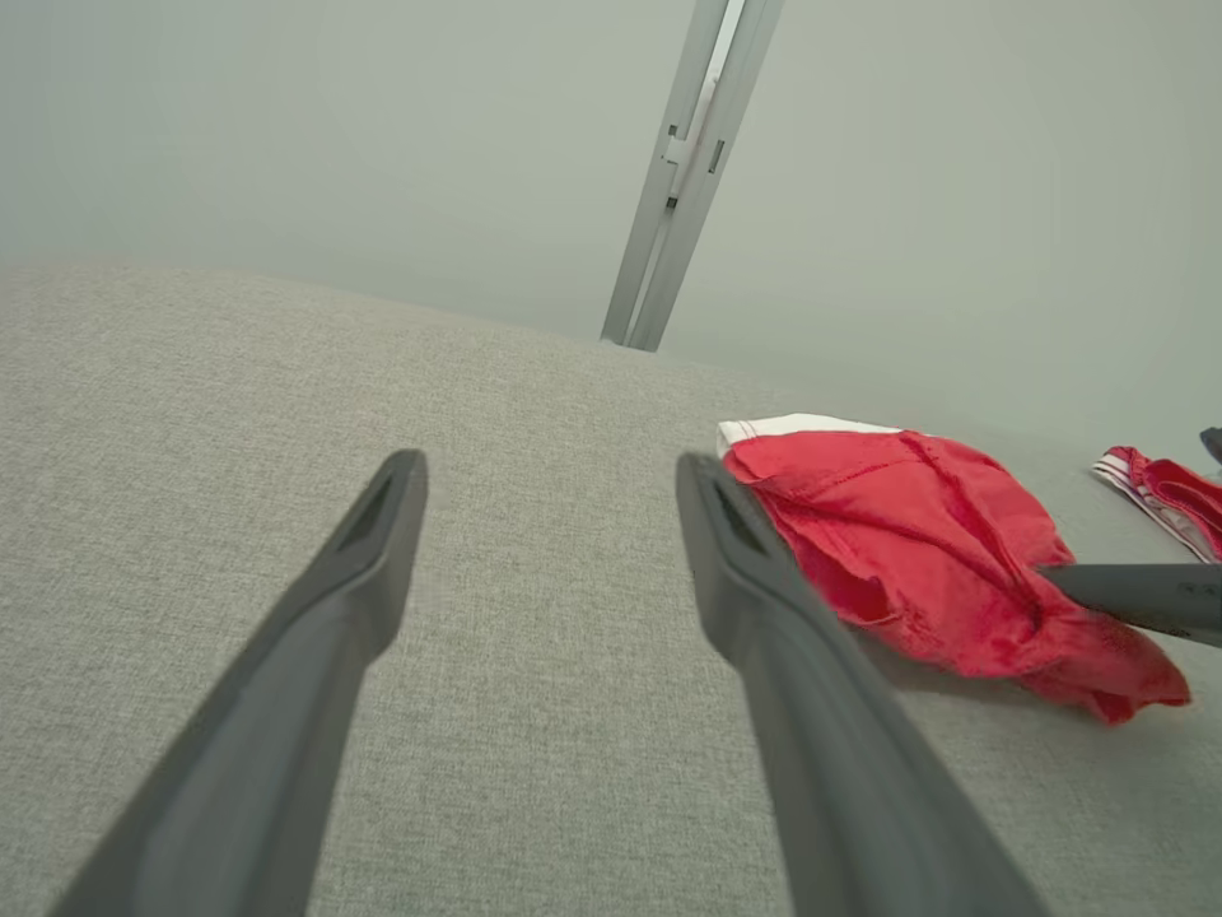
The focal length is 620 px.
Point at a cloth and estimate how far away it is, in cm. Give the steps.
Location: (1213, 517)
Edges: (1170, 532), (1199, 475)
Span in the image = √((1199 - 1170)² + (532 - 475)²) = 64 px
Real span ≈ 4.6 cm
Distance from the camera = focal length × real span / span in the image = 620 × 4.6 / 64 = 44.6 cm
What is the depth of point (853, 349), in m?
0.814
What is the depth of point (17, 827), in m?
0.157
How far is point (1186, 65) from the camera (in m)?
0.619
